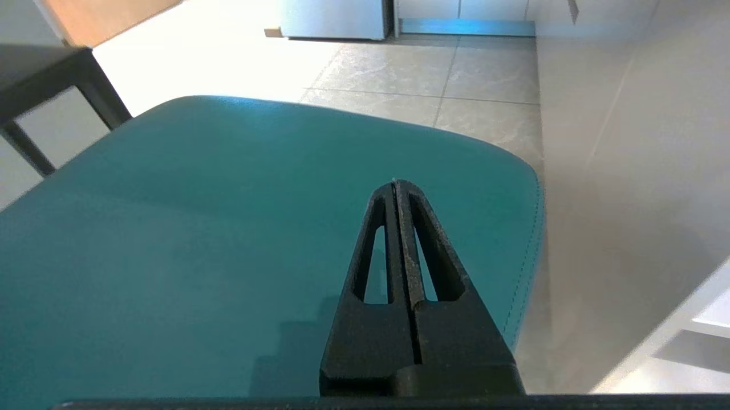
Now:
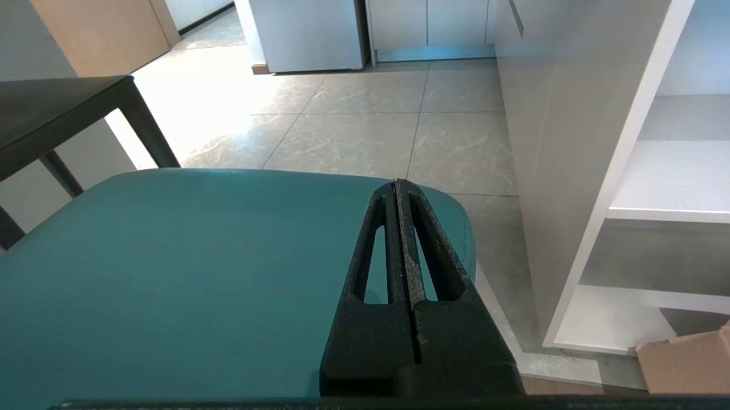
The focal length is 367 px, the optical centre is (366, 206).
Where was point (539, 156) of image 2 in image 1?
[583, 187]
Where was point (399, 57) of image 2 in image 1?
[426, 29]
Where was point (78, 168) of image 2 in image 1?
[57, 138]
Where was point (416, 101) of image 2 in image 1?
[439, 83]
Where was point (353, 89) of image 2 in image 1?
[371, 63]
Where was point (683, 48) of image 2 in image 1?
out of view
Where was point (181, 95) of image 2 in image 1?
[185, 55]
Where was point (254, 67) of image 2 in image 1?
[267, 29]
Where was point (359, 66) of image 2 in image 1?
[380, 36]
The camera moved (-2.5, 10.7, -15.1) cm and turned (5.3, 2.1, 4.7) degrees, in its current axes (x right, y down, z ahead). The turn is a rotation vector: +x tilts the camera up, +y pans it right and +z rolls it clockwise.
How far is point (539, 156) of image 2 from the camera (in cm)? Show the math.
Same point in image 1: (583, 187)
Lens distortion: small
Without the rotation = (583, 187) rotated by (-5.3, -2.1, -4.7) degrees = (564, 204)
Parallax in y = 204 − 156 = 48 px
Pixels from centre = 204 − 206 = -2 px
Depth = (focal length × move down − pixels from centre × move ahead) ÷ parallax = (367 × 10.7 − (-2) × (-15.1)) ÷ 48 = (3926.9 − 30.2) ÷ 48 = 3896.7 ÷ 48 = 81.2 cm
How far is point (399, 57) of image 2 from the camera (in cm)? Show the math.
Same point in image 1: (426, 29)
Lens distortion: small
Without the rotation = (426, 29) rotated by (-5.3, -2.1, -4.7) degrees = (398, 66)
Parallax in y = 66 − 57 = 9 px, too small to triangulate
Depth by eye ≈ 220.5 cm
